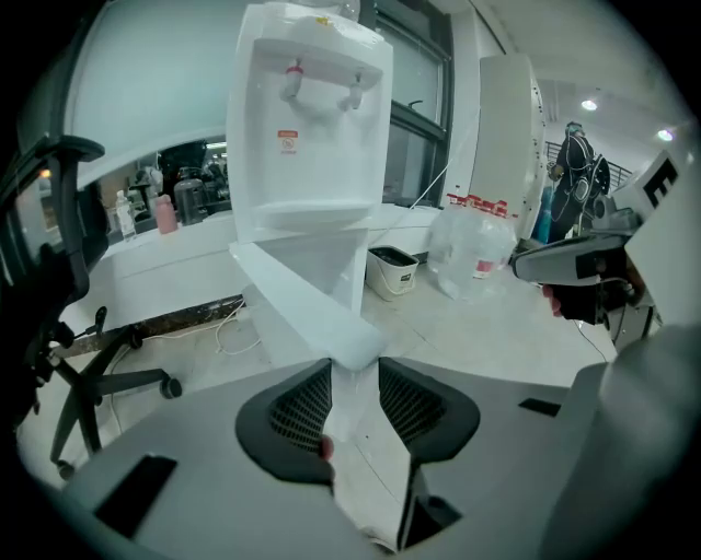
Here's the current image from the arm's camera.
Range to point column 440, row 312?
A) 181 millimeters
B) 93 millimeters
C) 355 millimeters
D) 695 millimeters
D) 695 millimeters
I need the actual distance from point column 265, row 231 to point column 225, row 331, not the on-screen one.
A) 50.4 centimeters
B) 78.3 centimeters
A) 50.4 centimeters
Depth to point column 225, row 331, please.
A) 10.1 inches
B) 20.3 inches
B) 20.3 inches
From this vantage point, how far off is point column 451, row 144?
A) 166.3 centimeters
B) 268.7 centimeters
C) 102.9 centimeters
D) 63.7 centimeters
C) 102.9 centimeters
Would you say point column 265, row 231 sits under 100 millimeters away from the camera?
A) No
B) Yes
A) No
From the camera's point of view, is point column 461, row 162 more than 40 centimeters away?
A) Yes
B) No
A) Yes
